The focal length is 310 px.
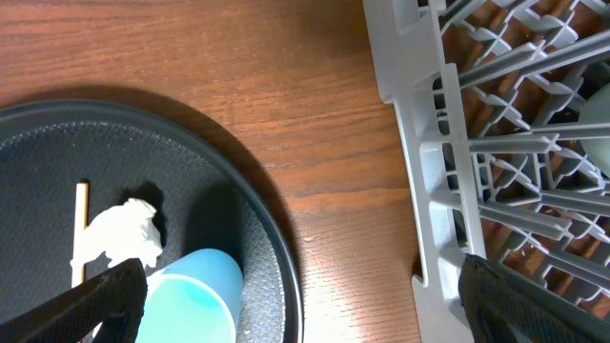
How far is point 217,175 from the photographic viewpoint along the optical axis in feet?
0.864

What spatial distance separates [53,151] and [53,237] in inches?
2.92

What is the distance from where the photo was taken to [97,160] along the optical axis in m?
0.261

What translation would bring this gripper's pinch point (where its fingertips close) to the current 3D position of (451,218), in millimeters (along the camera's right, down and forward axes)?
(100, -2, 111)

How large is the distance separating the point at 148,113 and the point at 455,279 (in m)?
0.258

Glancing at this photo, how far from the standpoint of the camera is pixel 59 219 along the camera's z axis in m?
0.264

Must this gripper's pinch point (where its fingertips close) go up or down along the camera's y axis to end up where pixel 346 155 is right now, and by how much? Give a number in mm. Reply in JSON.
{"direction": "up", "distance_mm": 47}

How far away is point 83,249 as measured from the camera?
0.262 meters

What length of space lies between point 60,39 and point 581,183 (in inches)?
17.97

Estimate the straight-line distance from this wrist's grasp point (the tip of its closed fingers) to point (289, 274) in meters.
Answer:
0.174

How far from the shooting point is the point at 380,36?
0.780 ft

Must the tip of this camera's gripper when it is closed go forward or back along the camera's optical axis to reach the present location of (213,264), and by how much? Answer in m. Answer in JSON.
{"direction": "forward", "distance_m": 0.129}

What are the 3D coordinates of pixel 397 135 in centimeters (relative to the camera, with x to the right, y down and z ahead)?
(8.3, -3.0, 26.7)

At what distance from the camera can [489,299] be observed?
0.264ft

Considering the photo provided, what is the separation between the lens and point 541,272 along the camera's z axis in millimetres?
256

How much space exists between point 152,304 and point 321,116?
0.193 m

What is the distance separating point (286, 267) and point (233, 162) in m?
0.100

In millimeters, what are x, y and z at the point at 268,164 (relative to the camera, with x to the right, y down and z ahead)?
(-29, -5, 267)

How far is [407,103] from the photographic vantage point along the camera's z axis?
0.212 m

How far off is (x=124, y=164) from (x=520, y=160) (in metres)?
0.327

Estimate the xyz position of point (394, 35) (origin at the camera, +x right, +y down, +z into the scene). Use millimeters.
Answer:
(64, -93, 213)

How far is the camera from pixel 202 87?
26.3 centimetres
